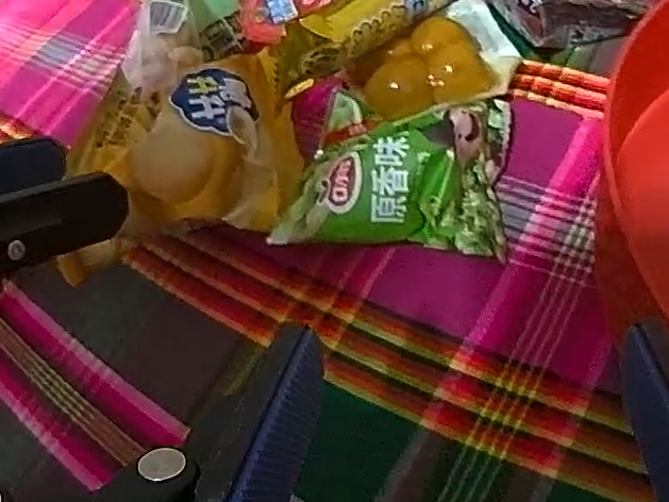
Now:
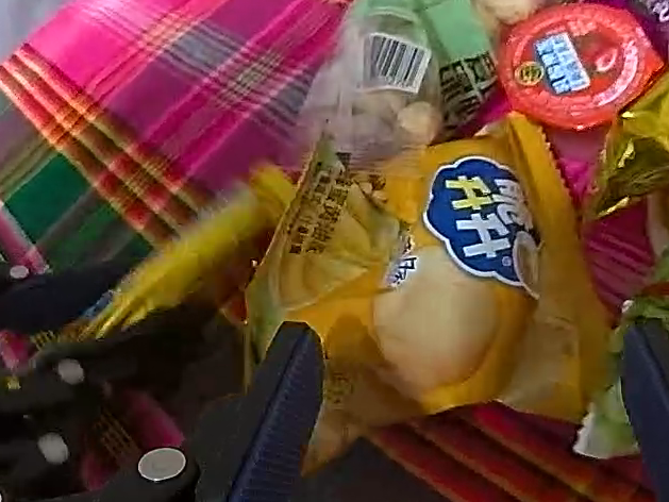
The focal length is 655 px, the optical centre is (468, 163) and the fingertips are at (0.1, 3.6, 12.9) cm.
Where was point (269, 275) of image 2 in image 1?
[80, 160]
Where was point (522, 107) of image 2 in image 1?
[254, 38]
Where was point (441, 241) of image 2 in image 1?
[177, 110]
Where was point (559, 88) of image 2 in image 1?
[276, 20]
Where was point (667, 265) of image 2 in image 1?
[333, 115]
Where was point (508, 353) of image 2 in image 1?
[224, 185]
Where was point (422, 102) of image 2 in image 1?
[184, 41]
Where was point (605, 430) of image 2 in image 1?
[286, 226]
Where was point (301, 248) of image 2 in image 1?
[103, 144]
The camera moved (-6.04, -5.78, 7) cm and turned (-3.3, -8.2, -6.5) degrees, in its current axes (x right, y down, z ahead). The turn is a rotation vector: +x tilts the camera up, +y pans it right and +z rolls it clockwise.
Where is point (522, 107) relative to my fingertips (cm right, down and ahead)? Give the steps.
In image 1: (254, 38)
Lens distortion: too large to triangulate
Depth ≈ 19.0 cm
Right of the camera = (x - centre x) × depth / focal length = (522 - 468) × 19.0 / 655 = 1.6 cm
Down from the camera = (y - centre y) × depth / focal length = (107 - 163) × 19.0 / 655 = -1.6 cm
From the fingertips = (right, down, depth) - fingertips = (1.6, -1.6, 19.0) - (0.1, 3.6, 12.9) = (1.5, -5.2, 6.1) cm
Between the fingers? no
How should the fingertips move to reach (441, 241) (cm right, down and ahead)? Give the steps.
In image 1: (177, 110)
Lens distortion: significant, but it mostly cancels in the depth
Corrected for the turn = (177, 110) rotated by (3.3, 8.2, 6.5) degrees = (291, 49)
Parallax in y = 49 - 241 = -192 px
Pixels from centre = 49 - 163 = -114 px
Depth = (focal length × move down - pixels from centre × move ahead) / parallax = (655 × (-5.78) - (-114) × 7) / (-192) = (-3785.9 - (-798)) / (-192) = -2987.9 / (-192) = 15.6 cm
Right of the camera = (x - centre x) × depth / focal length = (441 - 468) × 15.6 / 655 = -0.6 cm
Down from the camera = (y - centre y) × depth / focal length = (241 - 163) × 15.6 / 655 = 1.9 cm
From the fingertips = (right, down, depth) - fingertips = (-0.6, 1.9, 15.6) - (0.1, 3.6, 12.9) = (-0.7, -1.7, 2.7) cm
Between the fingers? no
